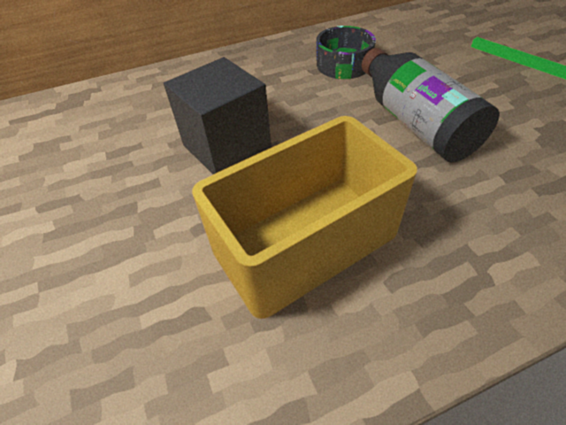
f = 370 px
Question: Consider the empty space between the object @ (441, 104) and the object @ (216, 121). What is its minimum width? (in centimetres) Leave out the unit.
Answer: 13

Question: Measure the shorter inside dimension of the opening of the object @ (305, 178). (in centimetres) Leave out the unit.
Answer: 7

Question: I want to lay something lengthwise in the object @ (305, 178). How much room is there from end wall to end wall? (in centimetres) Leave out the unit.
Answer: 13

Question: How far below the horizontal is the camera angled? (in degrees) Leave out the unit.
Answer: 50

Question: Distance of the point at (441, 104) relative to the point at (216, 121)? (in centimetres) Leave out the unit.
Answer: 20

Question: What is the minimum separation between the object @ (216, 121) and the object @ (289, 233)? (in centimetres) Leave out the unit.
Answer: 7

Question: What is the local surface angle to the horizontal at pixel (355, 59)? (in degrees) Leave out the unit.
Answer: 89

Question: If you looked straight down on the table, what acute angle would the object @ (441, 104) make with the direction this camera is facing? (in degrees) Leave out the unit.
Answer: 23

